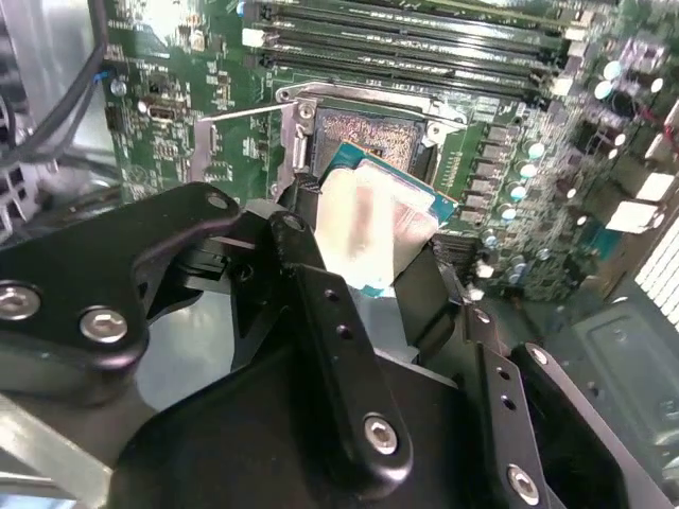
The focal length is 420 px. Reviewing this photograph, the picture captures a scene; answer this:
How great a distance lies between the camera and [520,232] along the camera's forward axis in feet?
0.882

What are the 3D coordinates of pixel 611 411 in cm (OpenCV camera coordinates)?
(13.8, 8.0, 20.9)

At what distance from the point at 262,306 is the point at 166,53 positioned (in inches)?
6.76

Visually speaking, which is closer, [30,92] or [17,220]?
[30,92]

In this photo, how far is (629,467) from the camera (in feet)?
0.276

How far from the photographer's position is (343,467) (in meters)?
0.058

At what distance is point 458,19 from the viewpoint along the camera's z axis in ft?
0.649

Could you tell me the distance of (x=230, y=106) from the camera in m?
0.226

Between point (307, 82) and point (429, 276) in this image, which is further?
point (307, 82)

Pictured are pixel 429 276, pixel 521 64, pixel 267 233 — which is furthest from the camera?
pixel 521 64

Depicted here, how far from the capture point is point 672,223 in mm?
220

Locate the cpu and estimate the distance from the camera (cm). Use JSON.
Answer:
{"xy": [377, 211], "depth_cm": 14.1}

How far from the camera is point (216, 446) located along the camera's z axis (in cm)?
5.6

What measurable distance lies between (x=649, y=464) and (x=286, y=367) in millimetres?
198

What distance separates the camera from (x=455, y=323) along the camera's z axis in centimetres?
11.7

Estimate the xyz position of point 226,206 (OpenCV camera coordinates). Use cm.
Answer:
(-2.7, -1.1, 10.3)

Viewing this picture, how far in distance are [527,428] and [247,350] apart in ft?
0.201

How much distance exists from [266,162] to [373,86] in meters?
0.074
